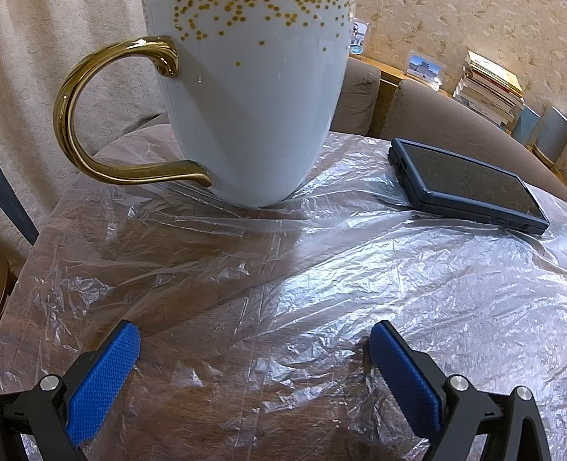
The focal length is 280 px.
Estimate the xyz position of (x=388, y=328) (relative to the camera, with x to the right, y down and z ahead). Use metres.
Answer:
(0.043, 0.038, 0.101)

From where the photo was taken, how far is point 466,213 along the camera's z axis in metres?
0.164

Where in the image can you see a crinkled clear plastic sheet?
(301, 280)

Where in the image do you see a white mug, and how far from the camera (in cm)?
(251, 90), 8.6 cm

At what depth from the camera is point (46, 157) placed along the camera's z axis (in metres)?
0.742

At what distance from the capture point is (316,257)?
0.446 ft

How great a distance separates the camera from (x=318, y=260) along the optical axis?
0.442 feet

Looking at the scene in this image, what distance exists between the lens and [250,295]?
0.394 ft

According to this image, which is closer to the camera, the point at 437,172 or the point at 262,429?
the point at 262,429

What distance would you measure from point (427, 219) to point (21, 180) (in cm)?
116.4

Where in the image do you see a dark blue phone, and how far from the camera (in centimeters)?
(468, 185), 17.1 centimeters

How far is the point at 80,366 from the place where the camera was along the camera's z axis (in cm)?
6.3

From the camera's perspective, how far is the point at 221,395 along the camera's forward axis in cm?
9.1

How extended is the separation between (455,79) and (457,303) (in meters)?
1.162

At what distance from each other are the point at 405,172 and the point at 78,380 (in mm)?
206

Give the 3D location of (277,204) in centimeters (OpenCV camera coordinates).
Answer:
(-0.3, -1.4, 15.3)

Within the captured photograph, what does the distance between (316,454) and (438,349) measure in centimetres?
7.5

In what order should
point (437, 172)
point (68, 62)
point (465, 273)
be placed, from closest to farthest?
point (465, 273) → point (437, 172) → point (68, 62)

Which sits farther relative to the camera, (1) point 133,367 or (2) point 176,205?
(2) point 176,205

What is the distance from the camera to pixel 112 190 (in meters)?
0.153
